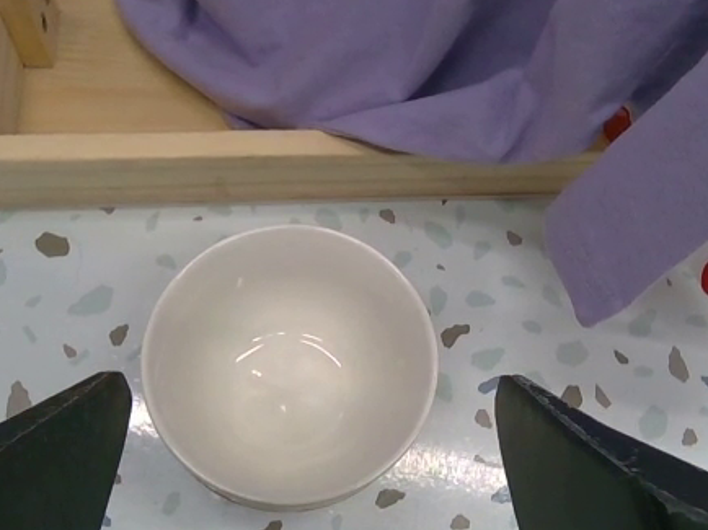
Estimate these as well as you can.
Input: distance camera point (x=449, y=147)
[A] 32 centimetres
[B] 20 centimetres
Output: [A] 32 centimetres
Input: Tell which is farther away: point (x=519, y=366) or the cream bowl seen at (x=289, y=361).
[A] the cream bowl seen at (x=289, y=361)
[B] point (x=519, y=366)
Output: [B] point (x=519, y=366)
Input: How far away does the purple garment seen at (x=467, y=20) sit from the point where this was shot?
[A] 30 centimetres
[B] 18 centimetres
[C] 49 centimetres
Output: [A] 30 centimetres
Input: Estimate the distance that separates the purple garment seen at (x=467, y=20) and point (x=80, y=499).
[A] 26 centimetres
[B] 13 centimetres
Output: [A] 26 centimetres
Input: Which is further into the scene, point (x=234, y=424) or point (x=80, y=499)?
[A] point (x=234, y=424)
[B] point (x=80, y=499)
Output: [A] point (x=234, y=424)
